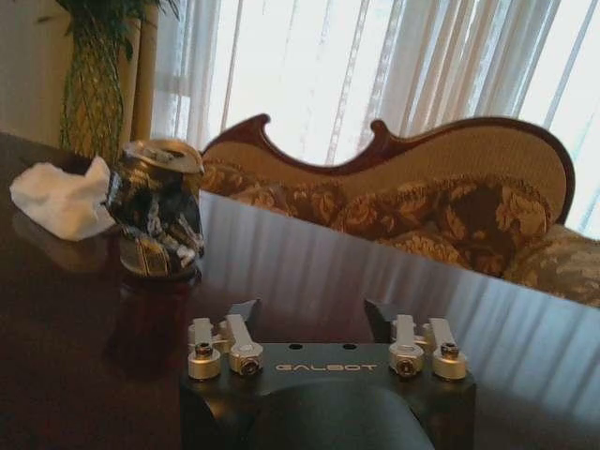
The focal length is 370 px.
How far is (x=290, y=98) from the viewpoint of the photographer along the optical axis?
225.7 cm

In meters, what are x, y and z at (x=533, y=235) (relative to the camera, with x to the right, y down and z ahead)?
(0.781, 0.025, 1.198)

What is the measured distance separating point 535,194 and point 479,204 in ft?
0.59

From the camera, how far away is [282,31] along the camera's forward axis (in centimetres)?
218.3

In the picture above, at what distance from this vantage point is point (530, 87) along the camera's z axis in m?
1.85

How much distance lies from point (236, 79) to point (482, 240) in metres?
1.80

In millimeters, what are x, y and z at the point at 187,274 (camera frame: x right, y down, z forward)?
(-82, 35, 275)

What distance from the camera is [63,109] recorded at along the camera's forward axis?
184.6 centimetres

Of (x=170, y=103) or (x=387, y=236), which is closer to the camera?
(x=387, y=236)

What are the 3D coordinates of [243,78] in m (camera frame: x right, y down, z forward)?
(-0.341, -0.956, 2.326)

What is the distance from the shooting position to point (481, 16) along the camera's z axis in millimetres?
1856

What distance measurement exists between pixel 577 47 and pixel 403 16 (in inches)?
33.29

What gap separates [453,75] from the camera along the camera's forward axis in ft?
6.40

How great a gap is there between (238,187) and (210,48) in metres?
1.32

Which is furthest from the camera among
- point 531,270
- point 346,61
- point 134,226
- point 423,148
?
point 346,61

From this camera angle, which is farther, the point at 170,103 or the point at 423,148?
the point at 170,103

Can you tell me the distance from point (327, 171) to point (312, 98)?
2.521 ft

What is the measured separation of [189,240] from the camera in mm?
275

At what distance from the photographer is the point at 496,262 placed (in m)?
1.23

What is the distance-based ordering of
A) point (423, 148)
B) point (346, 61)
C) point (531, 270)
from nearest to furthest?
point (531, 270) < point (423, 148) < point (346, 61)

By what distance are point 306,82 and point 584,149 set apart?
1.52 m

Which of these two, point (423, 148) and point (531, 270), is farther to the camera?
point (423, 148)

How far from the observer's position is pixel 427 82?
1997 millimetres
